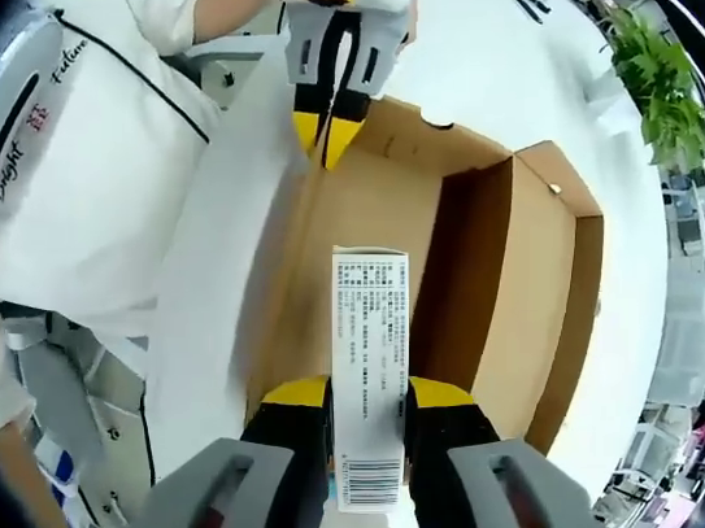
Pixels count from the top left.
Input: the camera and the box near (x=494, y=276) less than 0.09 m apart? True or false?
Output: False
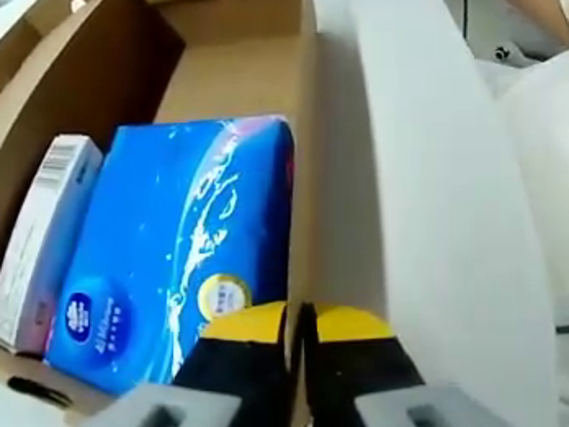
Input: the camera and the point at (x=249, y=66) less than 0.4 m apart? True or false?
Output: True
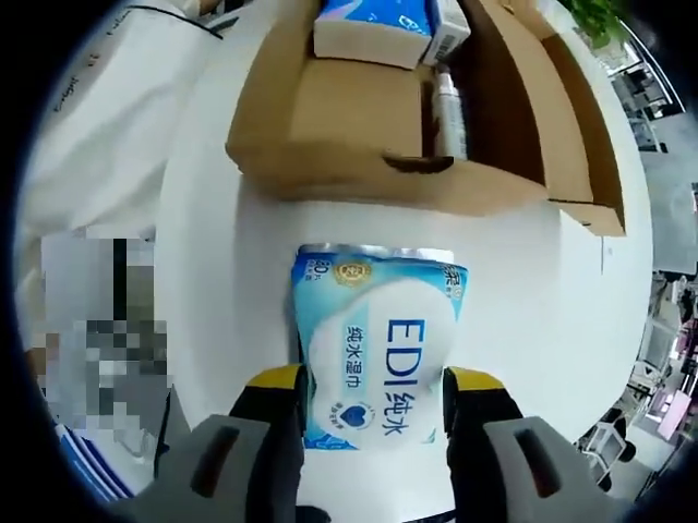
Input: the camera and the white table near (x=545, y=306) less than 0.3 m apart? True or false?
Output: True
